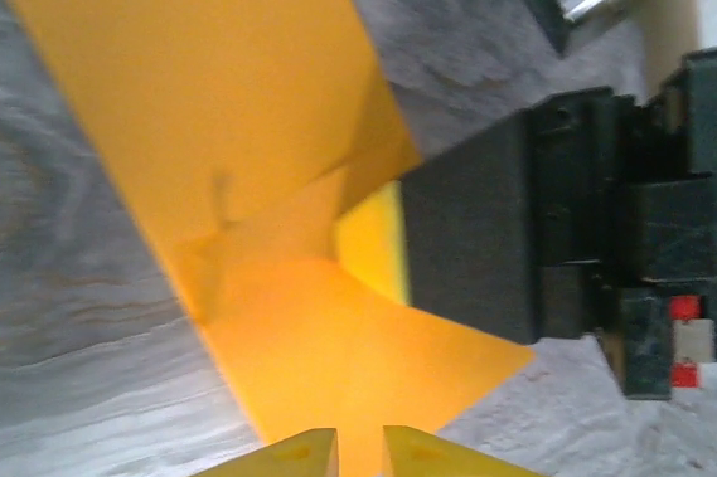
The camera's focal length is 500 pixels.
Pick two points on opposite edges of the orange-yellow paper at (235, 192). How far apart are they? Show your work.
Physical size: about 9.7 cm
Opposite edges: (147, 242), (394, 103)
Size in the image = sqrt((394 - 147)^2 + (242 - 103)^2) = 283 px
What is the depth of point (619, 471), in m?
0.239
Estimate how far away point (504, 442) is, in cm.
20.6
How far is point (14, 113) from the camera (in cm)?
12.9
